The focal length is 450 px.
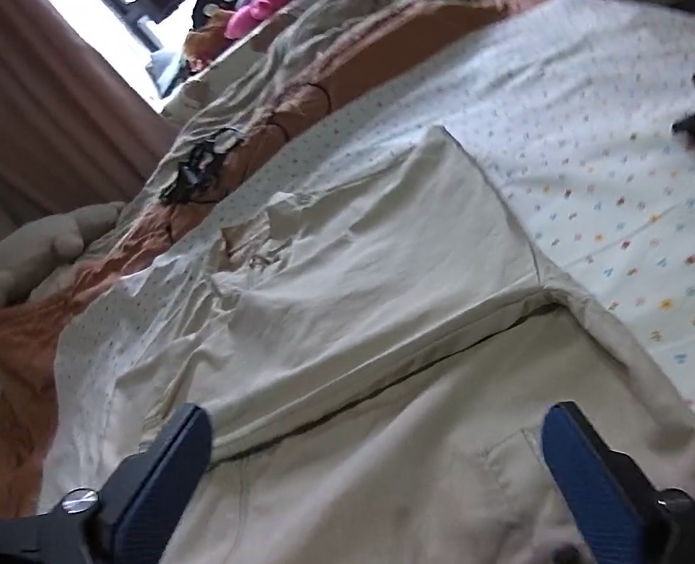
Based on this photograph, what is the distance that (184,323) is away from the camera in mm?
636

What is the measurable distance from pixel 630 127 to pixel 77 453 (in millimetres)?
906

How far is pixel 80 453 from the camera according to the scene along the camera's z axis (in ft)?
2.08

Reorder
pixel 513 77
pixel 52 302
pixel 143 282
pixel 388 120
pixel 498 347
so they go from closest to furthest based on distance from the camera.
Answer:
pixel 498 347 < pixel 513 77 < pixel 388 120 < pixel 143 282 < pixel 52 302

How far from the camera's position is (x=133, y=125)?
4.658 feet

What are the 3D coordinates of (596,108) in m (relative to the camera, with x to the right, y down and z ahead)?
(0.250, -0.178, 0.383)

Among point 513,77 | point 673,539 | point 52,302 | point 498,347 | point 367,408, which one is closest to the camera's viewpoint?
point 673,539

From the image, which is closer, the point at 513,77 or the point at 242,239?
the point at 513,77

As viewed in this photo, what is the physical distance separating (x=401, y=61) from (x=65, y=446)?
36.65 inches

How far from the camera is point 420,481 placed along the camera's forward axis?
254mm

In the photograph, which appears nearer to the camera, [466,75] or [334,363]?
[334,363]

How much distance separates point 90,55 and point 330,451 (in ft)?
5.17

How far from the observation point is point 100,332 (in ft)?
2.70

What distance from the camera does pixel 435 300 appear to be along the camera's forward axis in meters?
0.34

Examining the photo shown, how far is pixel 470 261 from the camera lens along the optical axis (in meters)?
0.35

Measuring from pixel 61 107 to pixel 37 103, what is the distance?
0.11m

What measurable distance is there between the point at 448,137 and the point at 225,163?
46.9 centimetres

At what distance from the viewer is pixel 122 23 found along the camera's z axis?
1.97 m

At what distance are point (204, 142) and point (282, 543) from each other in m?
0.74

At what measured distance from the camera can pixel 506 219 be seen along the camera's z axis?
1.151ft

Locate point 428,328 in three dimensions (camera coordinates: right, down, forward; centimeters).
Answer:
(5.9, 3.4, 32.2)

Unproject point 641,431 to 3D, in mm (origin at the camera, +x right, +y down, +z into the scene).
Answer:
(154, 79, 191)

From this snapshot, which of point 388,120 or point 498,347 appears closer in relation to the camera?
point 498,347
